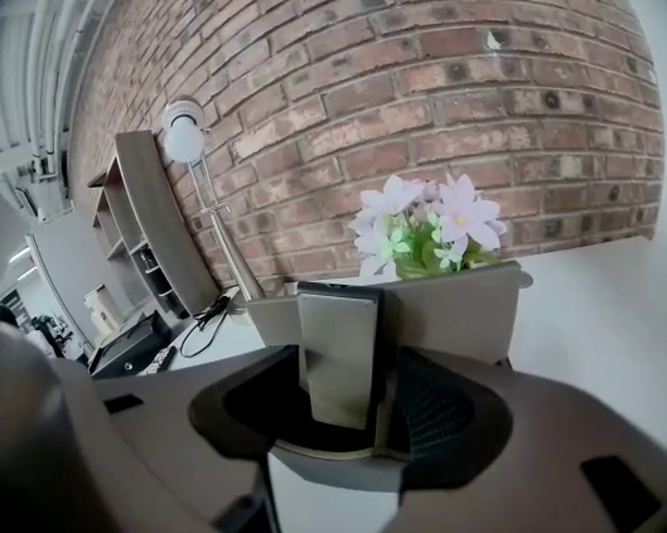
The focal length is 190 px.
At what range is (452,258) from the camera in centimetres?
16.5

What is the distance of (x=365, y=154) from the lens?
29.8cm

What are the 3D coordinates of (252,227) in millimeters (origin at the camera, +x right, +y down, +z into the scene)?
(-204, -97, 456)

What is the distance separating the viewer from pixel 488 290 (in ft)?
0.256

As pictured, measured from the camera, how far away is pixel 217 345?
347 mm

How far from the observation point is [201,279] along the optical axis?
0.566 metres

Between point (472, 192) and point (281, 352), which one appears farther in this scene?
point (472, 192)

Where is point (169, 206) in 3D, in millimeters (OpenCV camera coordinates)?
(-510, -180, 473)

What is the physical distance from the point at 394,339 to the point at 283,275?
43.7cm

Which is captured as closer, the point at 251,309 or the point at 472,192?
the point at 251,309

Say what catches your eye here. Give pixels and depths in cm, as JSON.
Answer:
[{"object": "grey remote control", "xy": [339, 350], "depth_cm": 9.1}]

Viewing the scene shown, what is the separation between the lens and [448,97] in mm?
207

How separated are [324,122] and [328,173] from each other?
0.093 meters

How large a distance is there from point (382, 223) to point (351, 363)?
13.3 centimetres

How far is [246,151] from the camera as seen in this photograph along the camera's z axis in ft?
1.175

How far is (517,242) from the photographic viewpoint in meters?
0.278

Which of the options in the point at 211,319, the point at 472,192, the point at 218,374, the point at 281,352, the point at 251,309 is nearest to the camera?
the point at 218,374
